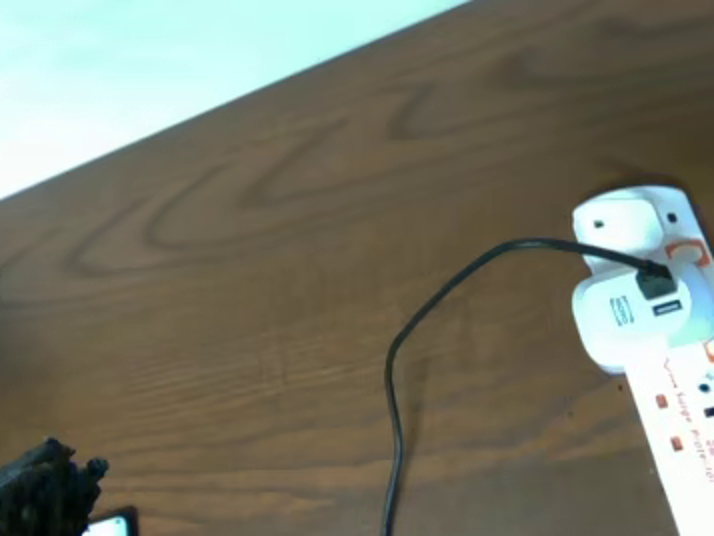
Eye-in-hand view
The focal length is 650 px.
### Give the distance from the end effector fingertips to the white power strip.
0.300m.

